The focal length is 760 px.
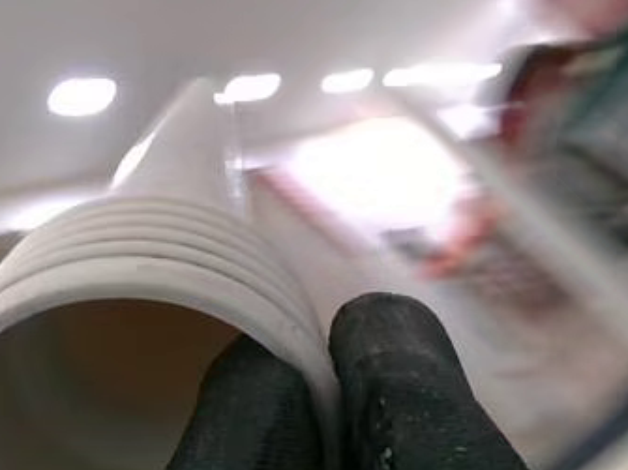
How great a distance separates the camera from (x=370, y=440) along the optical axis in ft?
0.224

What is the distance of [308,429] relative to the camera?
69 mm

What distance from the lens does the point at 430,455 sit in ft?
0.206

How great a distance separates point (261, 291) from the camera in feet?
0.266

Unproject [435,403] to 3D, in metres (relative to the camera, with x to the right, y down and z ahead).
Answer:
(0.011, 0.015, 0.069)

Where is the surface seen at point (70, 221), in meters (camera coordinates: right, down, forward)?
(-0.027, -0.001, 0.084)

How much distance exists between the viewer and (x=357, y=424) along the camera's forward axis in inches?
2.83

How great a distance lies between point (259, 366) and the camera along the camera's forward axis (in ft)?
0.240

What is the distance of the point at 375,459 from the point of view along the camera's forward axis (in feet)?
0.216

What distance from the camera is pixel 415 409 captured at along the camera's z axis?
69 mm

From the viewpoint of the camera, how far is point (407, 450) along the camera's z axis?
0.210ft

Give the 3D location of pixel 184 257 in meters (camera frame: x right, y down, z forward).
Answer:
(-0.014, 0.002, 0.079)
